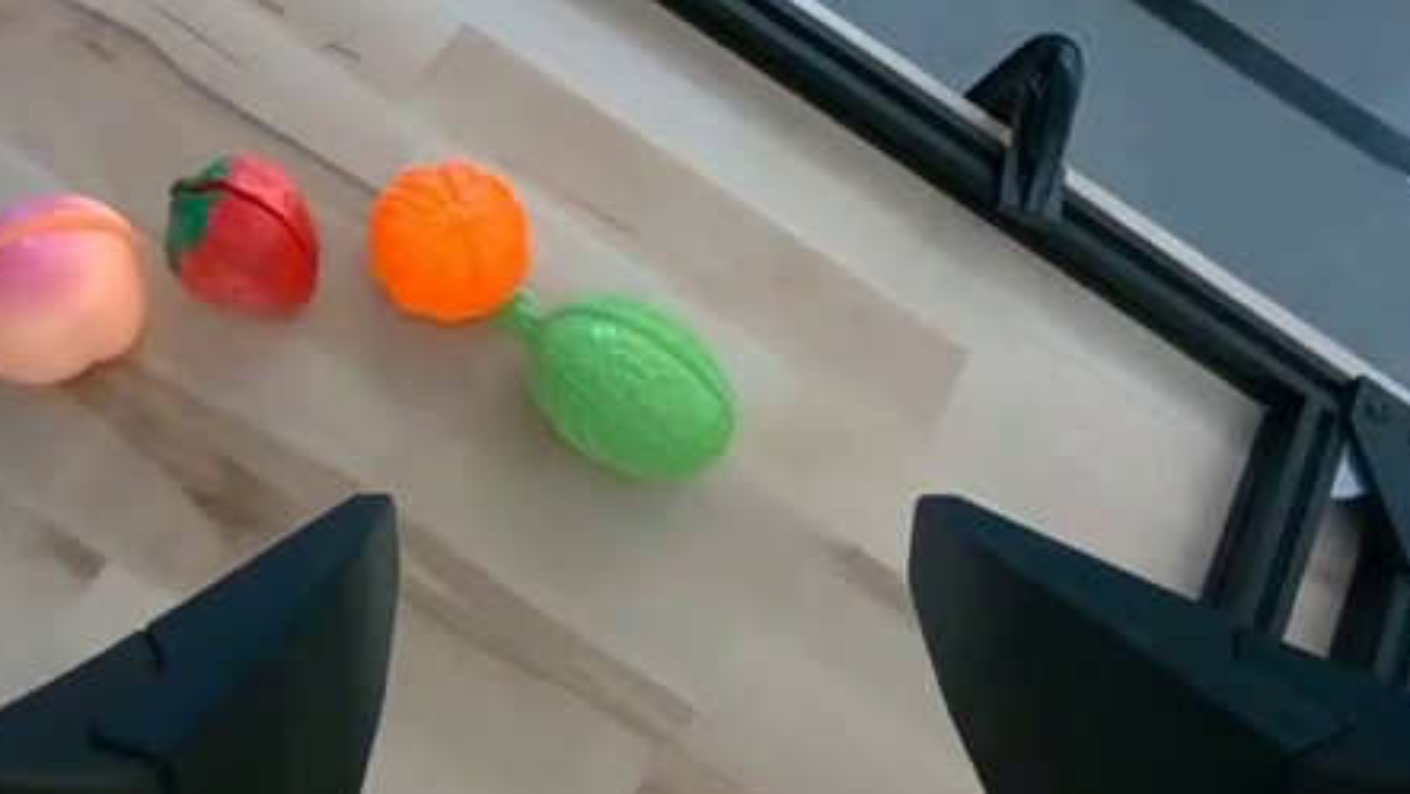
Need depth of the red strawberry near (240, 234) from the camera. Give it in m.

0.304

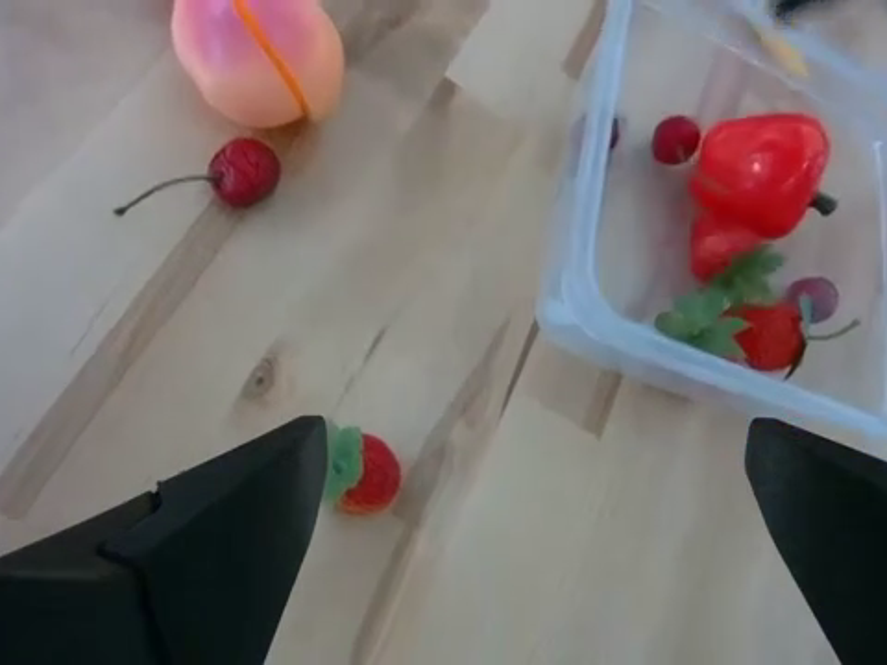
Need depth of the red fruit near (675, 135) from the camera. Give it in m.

0.283

